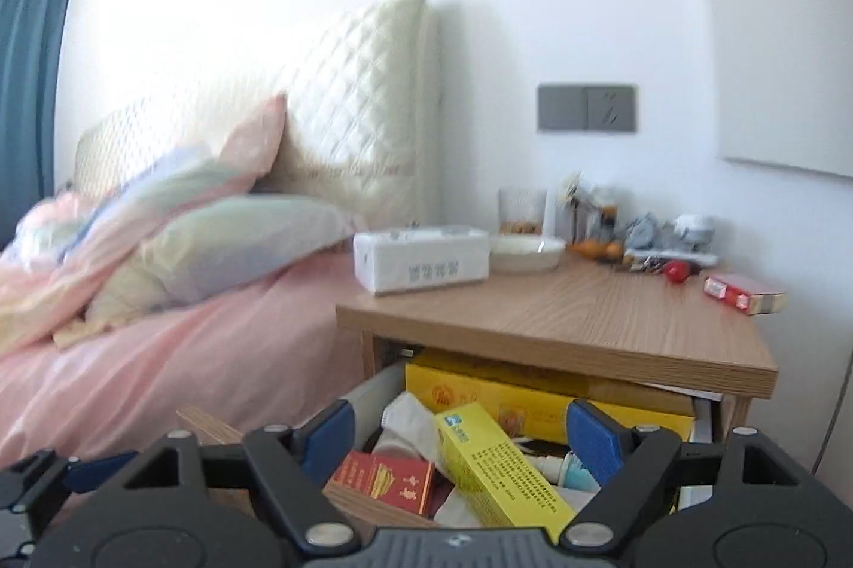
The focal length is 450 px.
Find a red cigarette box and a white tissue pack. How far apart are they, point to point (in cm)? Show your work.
Red cigarette box: pixel (744, 293), depth ≈ 38.0 cm
White tissue pack: pixel (411, 258), depth ≈ 45.8 cm
Gap across the image ≈ 33.6 cm
Depth gap = 45.8 - 38.0 = 7.8 cm
Total distance = √(gap across the image² + depth gap²) = √(33.6² + 7.8²) = 34.5 cm
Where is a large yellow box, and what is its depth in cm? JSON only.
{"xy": [528, 401], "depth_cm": 38.4}
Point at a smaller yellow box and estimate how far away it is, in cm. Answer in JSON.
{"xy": [488, 469], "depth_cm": 29.2}
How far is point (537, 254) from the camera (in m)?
0.546
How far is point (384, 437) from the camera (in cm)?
38.1
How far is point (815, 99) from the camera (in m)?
0.491
